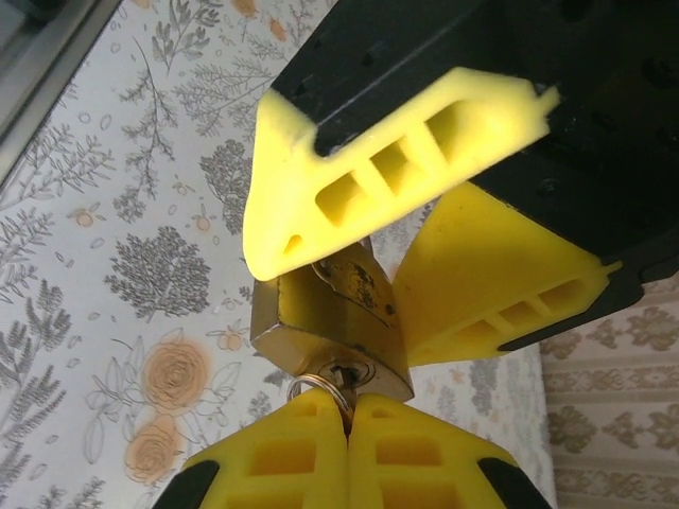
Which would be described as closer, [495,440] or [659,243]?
[659,243]

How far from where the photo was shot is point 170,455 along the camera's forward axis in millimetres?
226

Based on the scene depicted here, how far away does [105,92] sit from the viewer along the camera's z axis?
0.252m

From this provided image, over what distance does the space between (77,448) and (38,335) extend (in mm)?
57

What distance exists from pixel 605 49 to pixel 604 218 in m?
0.038

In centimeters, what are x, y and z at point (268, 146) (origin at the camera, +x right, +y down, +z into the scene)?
(-1.4, -2.0, 7.9)

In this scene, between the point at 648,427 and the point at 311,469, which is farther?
the point at 648,427

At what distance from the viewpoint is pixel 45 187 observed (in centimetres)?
21.5

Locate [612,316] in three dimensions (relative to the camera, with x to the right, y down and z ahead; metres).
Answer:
(0.433, 0.100, 0.657)

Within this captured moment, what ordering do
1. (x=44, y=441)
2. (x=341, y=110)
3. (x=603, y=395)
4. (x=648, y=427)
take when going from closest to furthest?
(x=341, y=110) → (x=44, y=441) → (x=648, y=427) → (x=603, y=395)

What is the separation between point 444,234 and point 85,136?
22.1 cm

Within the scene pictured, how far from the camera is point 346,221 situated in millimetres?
80

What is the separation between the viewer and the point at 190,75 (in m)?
0.303

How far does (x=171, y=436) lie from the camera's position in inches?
9.01

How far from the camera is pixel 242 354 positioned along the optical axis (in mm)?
275

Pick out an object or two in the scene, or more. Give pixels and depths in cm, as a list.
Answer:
- key (342, 378): 9.0 cm

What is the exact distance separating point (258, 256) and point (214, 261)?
0.205m

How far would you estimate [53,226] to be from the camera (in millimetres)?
213
